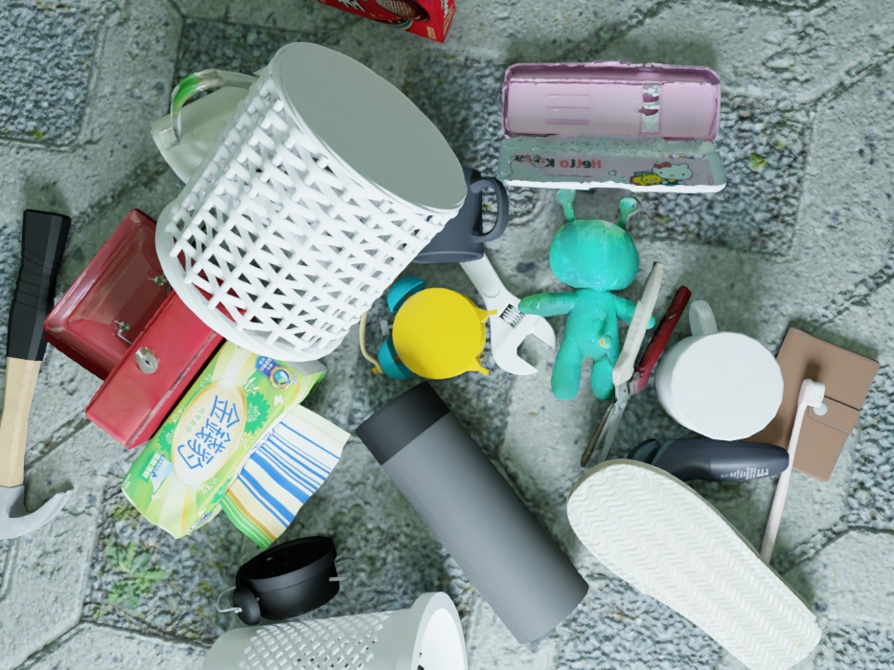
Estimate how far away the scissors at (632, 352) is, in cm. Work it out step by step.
Opposite edges: (662, 267), (582, 466)
True size across the line of sight: about 19.4 cm
Size in pixels = sqrt((662 - 582)^2 + (466 - 267)^2) = 214 px
Focal length: about 880 px
Distance = focal length * true size / size in pixels = 880 * 19.4 / 214 = 79.8 cm
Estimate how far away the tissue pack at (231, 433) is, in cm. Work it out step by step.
Opposite edges: (273, 358), (147, 521)
True size across the line of sight: about 19.1 cm
Size in pixels = sqrt((273 - 147)^2 + (521 - 358)^2) = 206 px
Distance = focal length * true size / size in pixels = 880 * 19.1 / 206 = 81.6 cm
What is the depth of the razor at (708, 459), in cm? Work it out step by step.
Opposite edges: (629, 459), (789, 459)
True size across the line of sight: about 14.5 cm
Size in pixels = 789 - 629 = 160 px
Distance = focal length * true size / size in pixels = 880 * 14.5 / 160 = 79.8 cm
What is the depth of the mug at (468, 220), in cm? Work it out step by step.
Opposite edges: (474, 169), (424, 263)
True size across the line of sight: about 9.7 cm
Size in pixels = sqrt((474 - 424)^2 + (263 - 169)^2) = 106 px
Distance = focal length * true size / size in pixels = 880 * 9.7 / 106 = 80.5 cm
